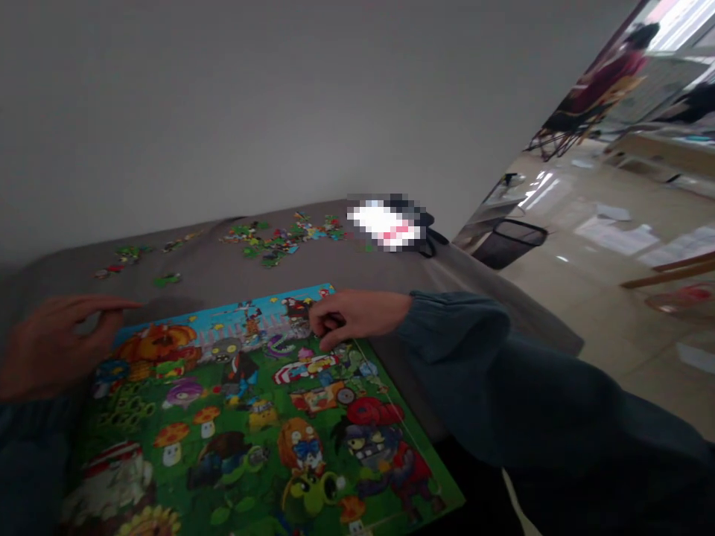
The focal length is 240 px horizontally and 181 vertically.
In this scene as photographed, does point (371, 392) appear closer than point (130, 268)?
Yes

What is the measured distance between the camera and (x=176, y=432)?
198 mm

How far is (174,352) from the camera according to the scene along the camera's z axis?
0.251m

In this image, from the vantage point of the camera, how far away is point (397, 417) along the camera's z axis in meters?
0.240

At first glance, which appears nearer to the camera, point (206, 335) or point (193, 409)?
point (193, 409)

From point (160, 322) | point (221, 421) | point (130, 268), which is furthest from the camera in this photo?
point (130, 268)

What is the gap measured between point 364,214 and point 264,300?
11.49 inches

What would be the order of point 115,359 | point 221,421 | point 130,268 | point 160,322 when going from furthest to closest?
point 130,268 → point 160,322 → point 115,359 → point 221,421

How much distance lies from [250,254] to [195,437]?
30.7 cm

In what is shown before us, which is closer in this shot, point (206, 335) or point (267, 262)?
point (206, 335)

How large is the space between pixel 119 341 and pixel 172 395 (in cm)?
11.5

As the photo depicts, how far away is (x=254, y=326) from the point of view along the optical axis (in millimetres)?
293

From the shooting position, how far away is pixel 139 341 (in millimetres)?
254

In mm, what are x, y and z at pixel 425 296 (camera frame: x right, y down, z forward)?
(68, 39, 259)

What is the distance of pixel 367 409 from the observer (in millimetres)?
242

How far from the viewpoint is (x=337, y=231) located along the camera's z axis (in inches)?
18.26

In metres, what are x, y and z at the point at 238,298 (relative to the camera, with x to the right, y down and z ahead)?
(-0.170, 0.059, 0.321)

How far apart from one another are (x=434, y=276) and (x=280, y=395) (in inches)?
12.22

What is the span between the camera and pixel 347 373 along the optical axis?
26.6cm

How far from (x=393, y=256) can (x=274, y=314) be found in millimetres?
238

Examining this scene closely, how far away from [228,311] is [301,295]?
4.15 inches

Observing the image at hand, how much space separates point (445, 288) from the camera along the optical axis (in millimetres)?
392

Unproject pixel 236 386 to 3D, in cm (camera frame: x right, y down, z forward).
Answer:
(-12.7, 16.8, 23.6)
